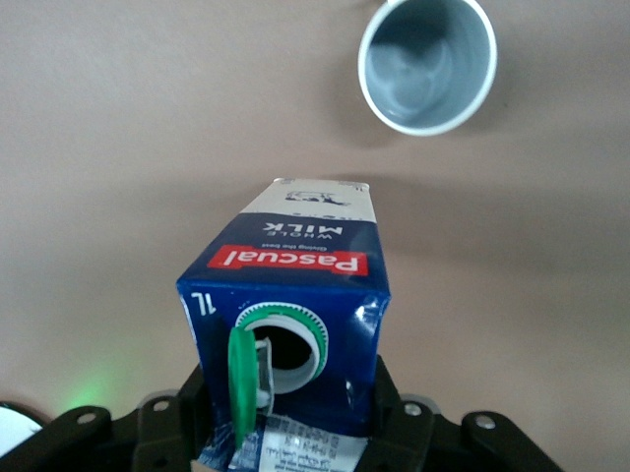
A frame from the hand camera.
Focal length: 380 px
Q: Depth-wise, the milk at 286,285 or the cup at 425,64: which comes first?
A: the milk
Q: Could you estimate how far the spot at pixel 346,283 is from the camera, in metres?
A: 0.116 metres
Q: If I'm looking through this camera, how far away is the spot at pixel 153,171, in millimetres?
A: 374 millimetres
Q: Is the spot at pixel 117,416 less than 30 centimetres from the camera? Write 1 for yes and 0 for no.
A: 0
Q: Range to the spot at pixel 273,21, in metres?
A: 0.313 metres
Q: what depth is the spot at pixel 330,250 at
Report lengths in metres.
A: 0.142 metres
